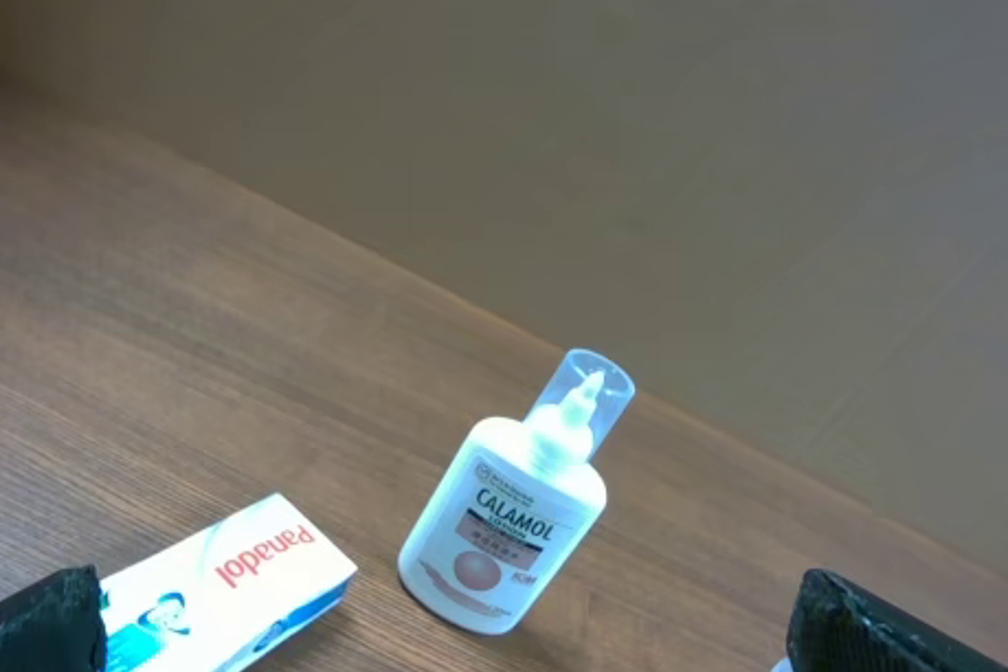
How far does the camera sit from the white label at (506, 528)?
a: 29 centimetres
b: 56 centimetres
a
Measure the width of the white label at (506, 528) from the image.
a: 3 centimetres
b: 5 centimetres
c: 11 centimetres
d: 22 centimetres
b
